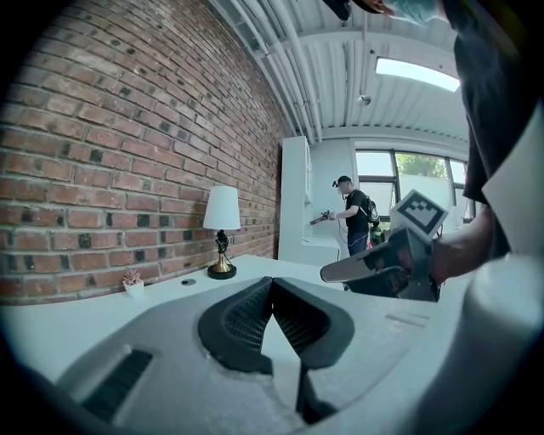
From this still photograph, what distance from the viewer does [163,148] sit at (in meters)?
0.359

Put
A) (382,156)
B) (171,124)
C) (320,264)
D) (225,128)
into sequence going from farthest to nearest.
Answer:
(382,156) > (320,264) > (225,128) > (171,124)

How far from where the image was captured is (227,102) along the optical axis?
60.6 centimetres

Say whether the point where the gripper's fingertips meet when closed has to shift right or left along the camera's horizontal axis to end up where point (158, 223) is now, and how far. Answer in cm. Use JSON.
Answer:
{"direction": "left", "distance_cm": 41.7}

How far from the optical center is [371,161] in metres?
2.304

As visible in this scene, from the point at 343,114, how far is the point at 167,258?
3.183m

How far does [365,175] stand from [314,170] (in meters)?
1.173

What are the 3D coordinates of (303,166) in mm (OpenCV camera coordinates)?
(329, -512, 1257)

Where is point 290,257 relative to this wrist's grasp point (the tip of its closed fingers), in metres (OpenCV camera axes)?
(0.182, 0.379, 1.183)

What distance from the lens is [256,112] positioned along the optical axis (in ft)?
2.980

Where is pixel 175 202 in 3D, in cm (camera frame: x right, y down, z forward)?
(-38.0, -5.4, 43.6)

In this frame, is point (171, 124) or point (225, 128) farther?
point (225, 128)

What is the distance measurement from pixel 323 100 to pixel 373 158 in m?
1.656

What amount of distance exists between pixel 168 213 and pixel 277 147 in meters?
1.315

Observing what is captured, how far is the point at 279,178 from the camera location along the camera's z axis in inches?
57.37

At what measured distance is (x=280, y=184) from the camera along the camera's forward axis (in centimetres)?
148.1

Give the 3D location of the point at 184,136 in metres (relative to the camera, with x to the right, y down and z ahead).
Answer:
(-0.367, -0.338, 0.428)

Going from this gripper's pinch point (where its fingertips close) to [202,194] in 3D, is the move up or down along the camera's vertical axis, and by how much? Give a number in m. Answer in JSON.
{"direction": "up", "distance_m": 0.154}

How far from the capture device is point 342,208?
2.290 meters

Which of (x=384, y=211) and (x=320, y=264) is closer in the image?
(x=320, y=264)

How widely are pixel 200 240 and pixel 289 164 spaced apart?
3.752 feet

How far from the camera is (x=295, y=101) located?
137.8 centimetres

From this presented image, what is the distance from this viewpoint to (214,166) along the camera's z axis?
0.606 metres

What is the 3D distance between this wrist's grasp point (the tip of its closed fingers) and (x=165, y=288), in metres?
0.484

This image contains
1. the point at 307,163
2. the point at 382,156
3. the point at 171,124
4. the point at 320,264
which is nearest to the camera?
the point at 171,124

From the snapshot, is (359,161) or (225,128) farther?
(359,161)

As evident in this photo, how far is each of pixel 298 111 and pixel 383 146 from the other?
2069 millimetres
